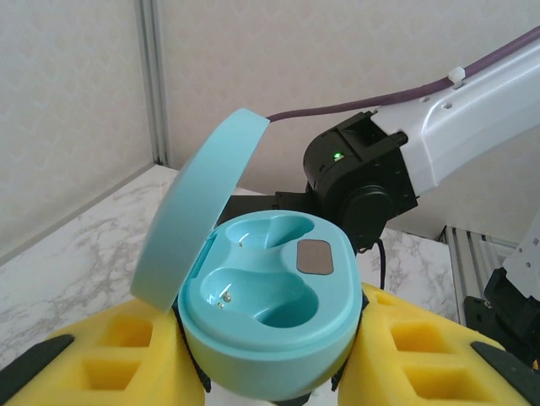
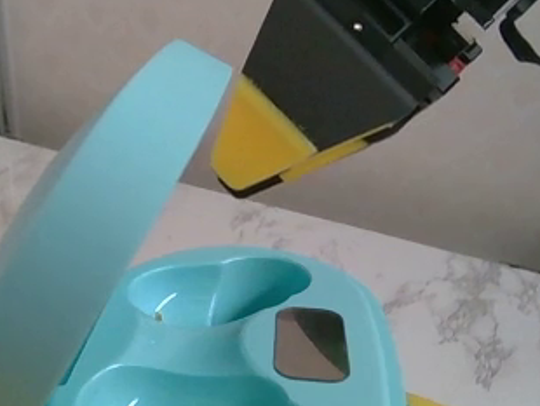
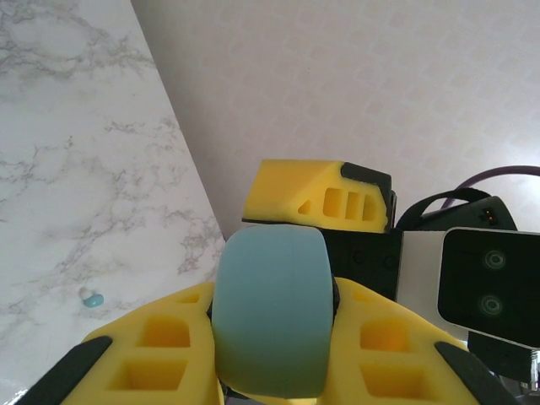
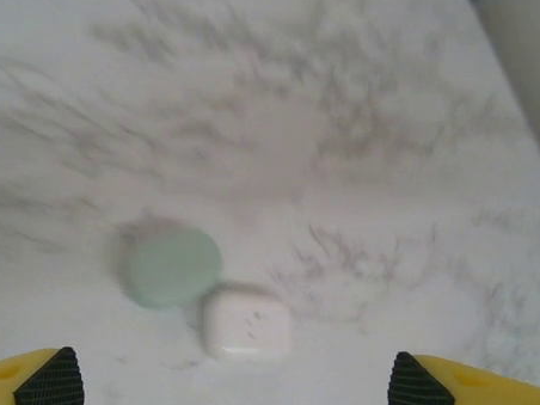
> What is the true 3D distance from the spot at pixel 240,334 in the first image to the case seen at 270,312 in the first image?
I get 1.8 centimeters.
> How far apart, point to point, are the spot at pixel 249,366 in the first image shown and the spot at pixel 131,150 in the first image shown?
Best guess: 83.1 centimeters.
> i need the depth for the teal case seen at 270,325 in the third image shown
6.9 centimeters from the camera.
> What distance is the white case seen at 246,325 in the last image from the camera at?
Its depth is about 27.8 centimeters.
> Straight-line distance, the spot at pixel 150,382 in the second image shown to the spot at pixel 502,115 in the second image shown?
Roughly 68.4 centimeters in a straight line.
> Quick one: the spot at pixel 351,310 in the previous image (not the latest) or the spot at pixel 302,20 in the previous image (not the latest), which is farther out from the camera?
The spot at pixel 302,20 in the previous image (not the latest) is further.
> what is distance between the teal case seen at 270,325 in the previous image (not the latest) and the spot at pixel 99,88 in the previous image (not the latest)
~54.8 centimeters
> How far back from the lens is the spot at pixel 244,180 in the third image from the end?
Its depth is about 24.2 centimeters.
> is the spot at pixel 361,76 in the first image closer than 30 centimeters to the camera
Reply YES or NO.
NO
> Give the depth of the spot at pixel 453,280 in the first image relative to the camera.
58.4 centimeters.
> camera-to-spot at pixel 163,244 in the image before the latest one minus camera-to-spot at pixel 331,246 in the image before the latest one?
The spot at pixel 163,244 in the image before the latest one is farther by 38.1 centimeters.
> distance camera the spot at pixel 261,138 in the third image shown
About 72.3 centimeters.
